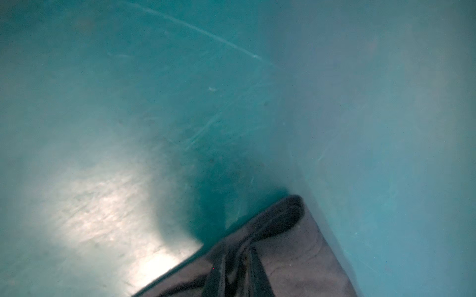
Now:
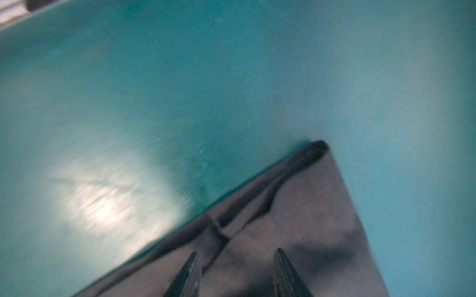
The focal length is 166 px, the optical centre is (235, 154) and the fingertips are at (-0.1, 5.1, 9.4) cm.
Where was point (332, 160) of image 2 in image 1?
[311, 220]
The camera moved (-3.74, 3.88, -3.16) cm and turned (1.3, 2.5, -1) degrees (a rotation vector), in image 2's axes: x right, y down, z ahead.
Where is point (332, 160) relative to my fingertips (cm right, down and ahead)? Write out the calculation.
In image 1: (311, 220)
Lens distortion: small
With the camera's turn undone = (311, 220) rotated by (-1.3, -2.5, 1) degrees = (302, 224)
Disparity in y = 224 - 160 = 64 px
Pixels from centre = 224 - 154 = 70 px
Depth = (focal length * move down - pixels from centre * move ahead) / disparity = (166 * 3.88 - 70 * (-3.16)) / 64 = (644.08 - (-221.2)) / 64 = 865.28 / 64 = 13.5 cm
Right of the camera = (x - centre x) * depth / focal length = (332 - 235) * 13.5 / 166 = 7.9 cm
Down from the camera = (y - centre y) * depth / focal length = (160 - 154) * 13.5 / 166 = 0.5 cm
From the fingertips = (right, down, depth) - fingertips = (7.9, 0.5, 13.5) - (-0.1, 5.1, 9.4) = (8.0, -4.6, 4.1) cm
Between the fingers? no
